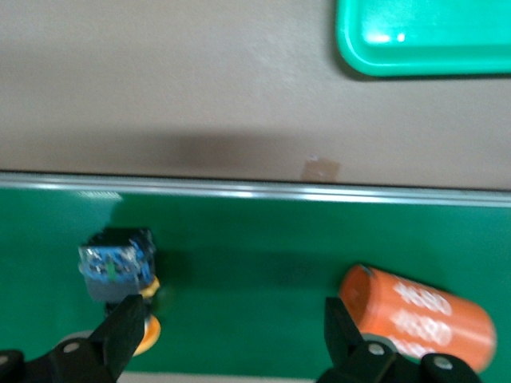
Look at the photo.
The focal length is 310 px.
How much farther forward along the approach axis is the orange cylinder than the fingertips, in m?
~0.035 m
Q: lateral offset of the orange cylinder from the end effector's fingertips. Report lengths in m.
0.116 m right
